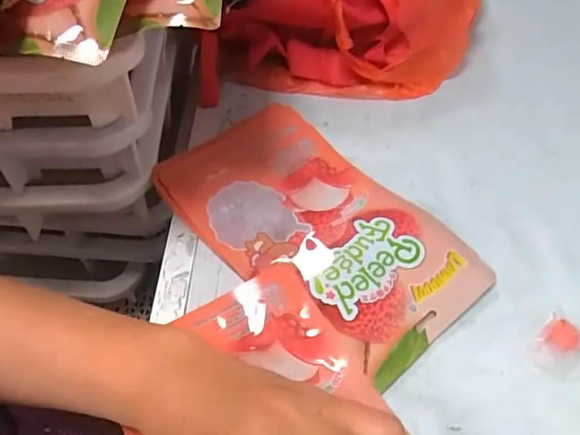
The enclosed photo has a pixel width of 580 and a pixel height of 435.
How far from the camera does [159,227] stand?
1.543ft

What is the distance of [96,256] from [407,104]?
1.209 ft

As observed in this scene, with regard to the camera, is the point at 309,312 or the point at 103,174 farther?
the point at 103,174

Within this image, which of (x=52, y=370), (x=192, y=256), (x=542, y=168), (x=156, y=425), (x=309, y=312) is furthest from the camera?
(x=542, y=168)

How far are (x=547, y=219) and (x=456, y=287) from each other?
0.139 m

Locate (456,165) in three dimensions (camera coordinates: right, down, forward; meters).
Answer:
(0.159, -0.051, 0.489)

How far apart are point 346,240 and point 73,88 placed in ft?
0.763

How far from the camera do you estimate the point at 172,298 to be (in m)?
0.373

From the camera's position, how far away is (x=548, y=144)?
1.721 feet

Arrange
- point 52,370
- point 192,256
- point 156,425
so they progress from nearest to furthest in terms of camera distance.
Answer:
point 156,425
point 52,370
point 192,256

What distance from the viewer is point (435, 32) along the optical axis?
0.545m

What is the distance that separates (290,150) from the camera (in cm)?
46.9

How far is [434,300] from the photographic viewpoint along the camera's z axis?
382mm

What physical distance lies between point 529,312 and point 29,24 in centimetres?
39.6

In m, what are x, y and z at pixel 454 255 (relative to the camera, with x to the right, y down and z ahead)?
(0.129, 0.030, 0.401)

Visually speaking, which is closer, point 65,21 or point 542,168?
point 65,21

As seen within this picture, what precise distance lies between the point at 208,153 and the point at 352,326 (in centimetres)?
20.4

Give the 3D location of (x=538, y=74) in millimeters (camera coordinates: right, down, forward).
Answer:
(281, -162, 584)

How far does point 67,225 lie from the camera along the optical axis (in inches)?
18.45

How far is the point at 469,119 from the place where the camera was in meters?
0.529

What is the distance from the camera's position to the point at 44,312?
28.3 centimetres

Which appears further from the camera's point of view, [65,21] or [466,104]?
[466,104]

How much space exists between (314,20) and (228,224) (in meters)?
0.245
